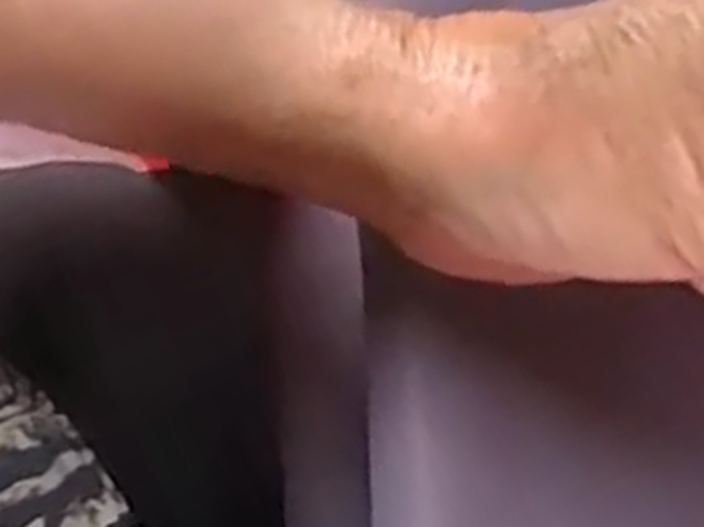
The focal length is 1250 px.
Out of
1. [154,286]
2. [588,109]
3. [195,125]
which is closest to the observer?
[588,109]

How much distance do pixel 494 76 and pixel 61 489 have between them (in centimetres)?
16.8

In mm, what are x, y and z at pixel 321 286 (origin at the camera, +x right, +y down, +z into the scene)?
(-9, 7, 375)

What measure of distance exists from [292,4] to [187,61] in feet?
0.077

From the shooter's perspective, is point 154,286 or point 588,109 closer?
point 588,109

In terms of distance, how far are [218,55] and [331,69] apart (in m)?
0.023

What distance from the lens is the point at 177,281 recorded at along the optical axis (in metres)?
0.412

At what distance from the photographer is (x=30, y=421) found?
33.2 centimetres

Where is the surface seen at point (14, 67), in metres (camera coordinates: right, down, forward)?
(-0.070, -0.041, 0.256)

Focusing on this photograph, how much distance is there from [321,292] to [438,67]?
157 millimetres

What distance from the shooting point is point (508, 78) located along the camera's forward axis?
0.222m

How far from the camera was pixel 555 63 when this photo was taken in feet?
0.732

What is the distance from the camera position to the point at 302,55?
23.2cm

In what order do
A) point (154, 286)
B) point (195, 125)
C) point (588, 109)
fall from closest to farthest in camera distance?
point (588, 109)
point (195, 125)
point (154, 286)

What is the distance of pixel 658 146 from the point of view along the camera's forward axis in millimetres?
219

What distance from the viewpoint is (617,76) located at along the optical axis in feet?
0.723

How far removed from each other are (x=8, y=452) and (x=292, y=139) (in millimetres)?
131

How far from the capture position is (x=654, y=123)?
0.219 metres

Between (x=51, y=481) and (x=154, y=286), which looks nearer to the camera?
(x=51, y=481)

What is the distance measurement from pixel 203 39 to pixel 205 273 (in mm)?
179

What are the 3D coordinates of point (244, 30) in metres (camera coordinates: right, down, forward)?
(-0.021, -0.045, 0.236)

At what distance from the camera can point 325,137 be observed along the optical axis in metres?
0.235
